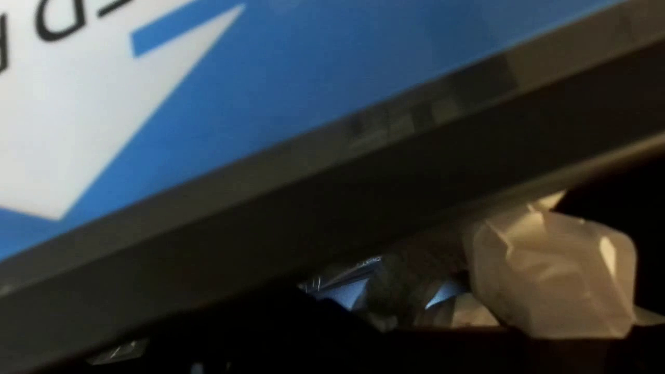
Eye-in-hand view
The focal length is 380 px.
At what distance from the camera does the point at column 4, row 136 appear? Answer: Looks like 9.1 cm.
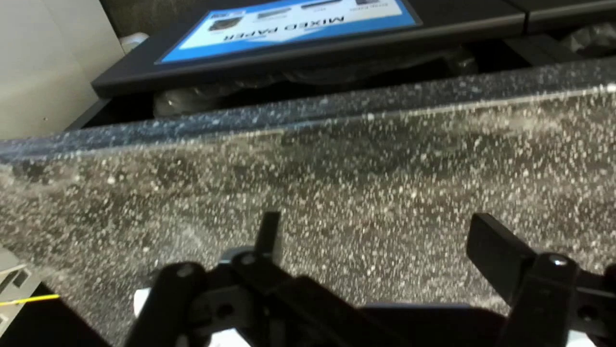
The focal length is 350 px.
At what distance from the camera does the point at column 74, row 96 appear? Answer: Looks like 80.8 cm.
